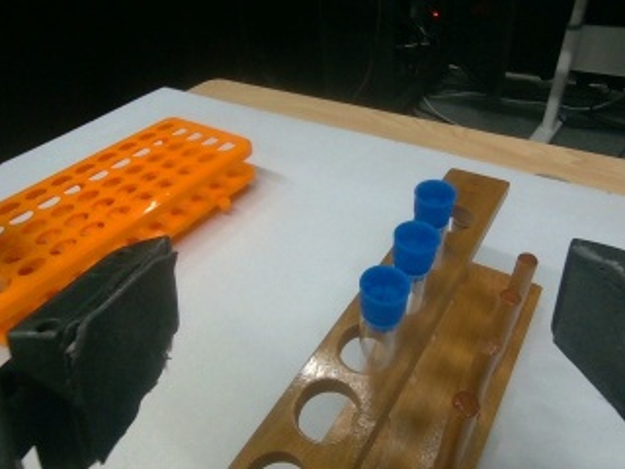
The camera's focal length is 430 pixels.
Q: Is the blue cap at (383, 280) to the left or right of the orange rack at (153, 182) in the image?
A. right
B. left
A: A. right
Q: As seen in the frame, should the orange rack at (153, 182) be carried up or down to reach the blue cap at (383, 280)?
A. up
B. down
A: B. down
Q: Quick one: the blue cap at (383, 280) wider than 1 inch?
A. No
B. Yes
A: A. No
